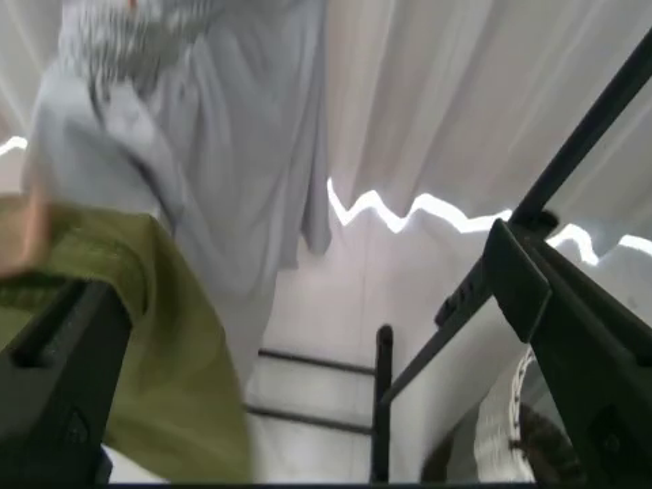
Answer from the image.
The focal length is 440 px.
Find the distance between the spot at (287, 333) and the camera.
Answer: Around 1.174 meters
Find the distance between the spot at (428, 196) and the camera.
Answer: Around 1.412 meters
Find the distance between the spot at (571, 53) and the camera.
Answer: Around 0.997 meters
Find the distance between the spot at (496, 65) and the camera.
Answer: Around 1.025 meters
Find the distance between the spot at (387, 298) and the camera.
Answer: Around 1.295 meters
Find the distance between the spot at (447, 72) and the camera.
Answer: Around 1.042 meters
